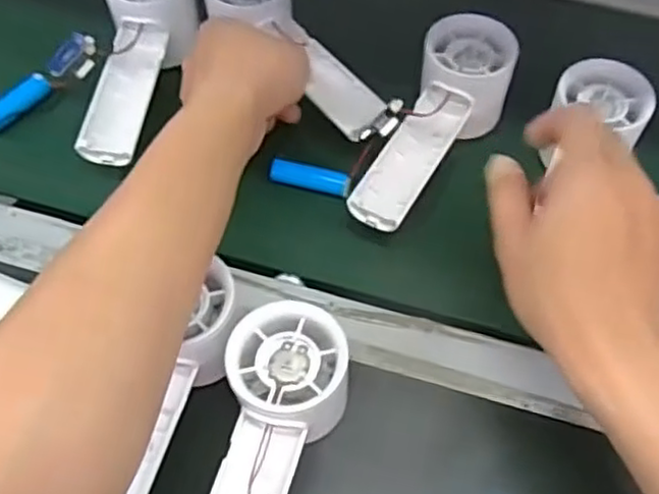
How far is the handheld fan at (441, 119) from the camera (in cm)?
43.9
